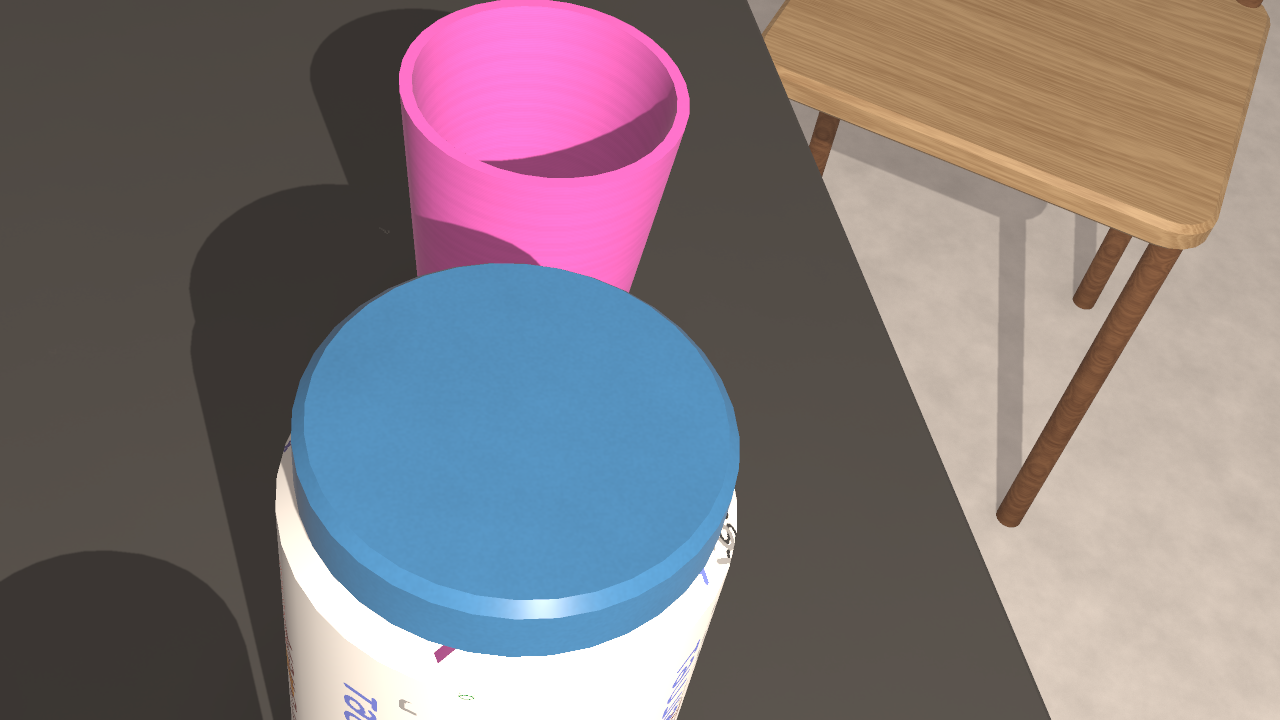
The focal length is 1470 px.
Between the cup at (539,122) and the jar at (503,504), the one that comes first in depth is the jar.
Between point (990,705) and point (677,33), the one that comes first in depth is point (990,705).
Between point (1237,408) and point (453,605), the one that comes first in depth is point (453,605).
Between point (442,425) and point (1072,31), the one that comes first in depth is point (442,425).
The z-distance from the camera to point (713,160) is 51cm.
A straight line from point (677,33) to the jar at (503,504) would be 36cm long.
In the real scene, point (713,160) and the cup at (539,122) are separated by 13cm, point to point.
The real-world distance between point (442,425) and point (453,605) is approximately 3cm.
